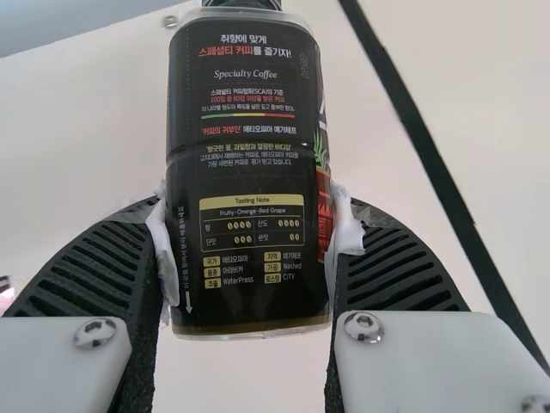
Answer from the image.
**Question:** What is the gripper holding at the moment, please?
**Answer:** A dark-labelled coffee bottle

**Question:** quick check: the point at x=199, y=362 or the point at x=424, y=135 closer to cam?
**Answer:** the point at x=199, y=362

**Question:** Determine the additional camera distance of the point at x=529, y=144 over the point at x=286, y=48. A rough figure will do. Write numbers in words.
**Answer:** twenty centimetres

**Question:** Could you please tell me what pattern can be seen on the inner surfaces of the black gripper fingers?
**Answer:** Rows of parallel slots or ridges

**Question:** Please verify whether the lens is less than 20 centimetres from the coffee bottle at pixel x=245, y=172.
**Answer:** yes

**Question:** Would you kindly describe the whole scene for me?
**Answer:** Two black gripper fingers with white mounts and metal screws hold a dark bottle labelled as specialty coffee, with mostly Korean text. Crumpled white material sits between the fingers and the bottle. The background is a plain pale surface crossed by a dark diagonal strip on the right.

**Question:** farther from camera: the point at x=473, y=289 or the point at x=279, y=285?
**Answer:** the point at x=473, y=289

